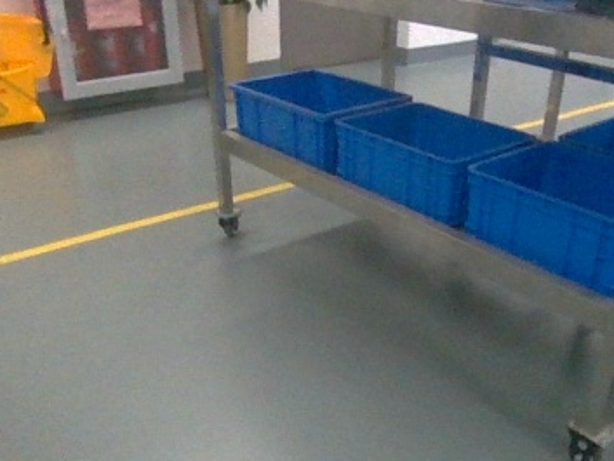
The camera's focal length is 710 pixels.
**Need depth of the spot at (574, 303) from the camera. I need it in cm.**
137.0 centimetres

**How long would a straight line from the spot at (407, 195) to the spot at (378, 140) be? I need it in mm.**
160 millimetres

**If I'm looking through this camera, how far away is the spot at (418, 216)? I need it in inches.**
67.6 inches

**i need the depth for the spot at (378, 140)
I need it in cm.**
178.9 centimetres

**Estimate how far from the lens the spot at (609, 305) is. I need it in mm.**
1318 millimetres

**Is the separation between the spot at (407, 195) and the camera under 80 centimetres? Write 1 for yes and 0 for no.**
0

